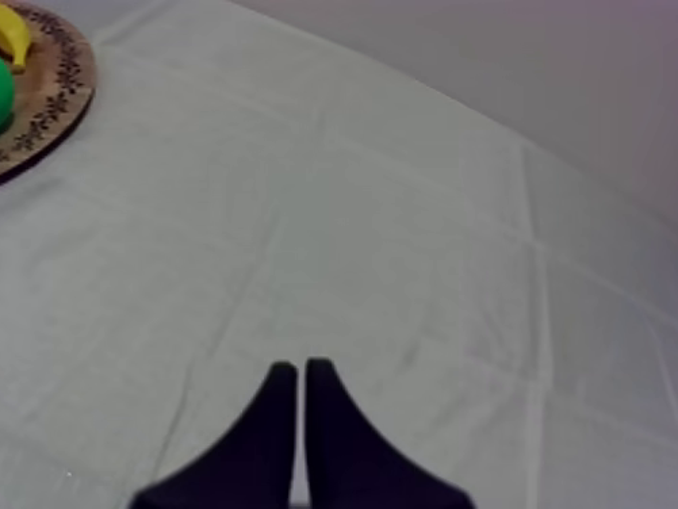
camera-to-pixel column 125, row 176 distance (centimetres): 37.0
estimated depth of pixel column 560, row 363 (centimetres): 36.1
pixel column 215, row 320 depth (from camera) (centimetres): 30.7
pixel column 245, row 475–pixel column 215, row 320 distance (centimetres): 25.2
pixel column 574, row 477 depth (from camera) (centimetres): 28.7
